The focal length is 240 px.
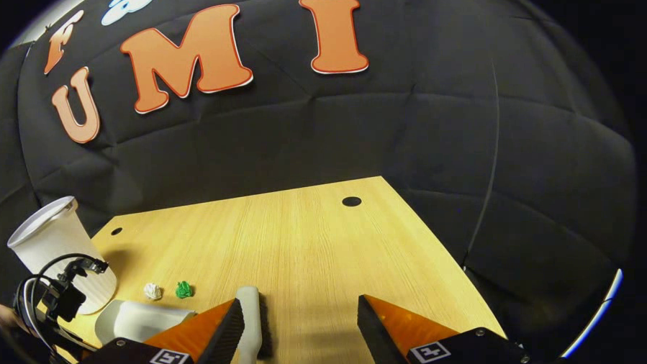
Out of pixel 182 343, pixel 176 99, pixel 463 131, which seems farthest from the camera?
pixel 463 131

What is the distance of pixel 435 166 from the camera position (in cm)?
67.4

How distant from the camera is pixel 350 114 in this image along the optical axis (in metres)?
0.586

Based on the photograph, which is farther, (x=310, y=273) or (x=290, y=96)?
(x=290, y=96)

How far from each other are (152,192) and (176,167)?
135mm

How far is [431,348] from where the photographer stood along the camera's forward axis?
0.066 metres

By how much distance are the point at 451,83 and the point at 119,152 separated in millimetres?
1005

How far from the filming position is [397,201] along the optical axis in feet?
1.808

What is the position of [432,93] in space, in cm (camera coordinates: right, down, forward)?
(32.8, -29.6, 58.3)

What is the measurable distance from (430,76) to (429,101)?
90mm

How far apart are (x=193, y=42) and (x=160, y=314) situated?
25.51 inches

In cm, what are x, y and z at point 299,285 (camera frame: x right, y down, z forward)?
(-3.4, 17.9, 32.0)

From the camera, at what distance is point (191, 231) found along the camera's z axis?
457mm

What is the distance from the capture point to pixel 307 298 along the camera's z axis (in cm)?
29.5

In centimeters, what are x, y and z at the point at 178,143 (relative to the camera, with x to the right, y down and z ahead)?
(-37.4, -12.3, 51.0)

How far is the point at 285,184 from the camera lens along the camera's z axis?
639 mm

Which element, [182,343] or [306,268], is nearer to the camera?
[182,343]

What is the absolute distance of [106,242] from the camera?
15.72 inches

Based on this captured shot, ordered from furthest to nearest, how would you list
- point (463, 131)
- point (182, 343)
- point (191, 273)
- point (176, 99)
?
point (463, 131), point (176, 99), point (191, 273), point (182, 343)

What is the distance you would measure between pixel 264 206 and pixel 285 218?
9.0cm

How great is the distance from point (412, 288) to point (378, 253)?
0.333 ft

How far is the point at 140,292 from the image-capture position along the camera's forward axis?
0.866 ft

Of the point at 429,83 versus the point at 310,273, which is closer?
the point at 310,273
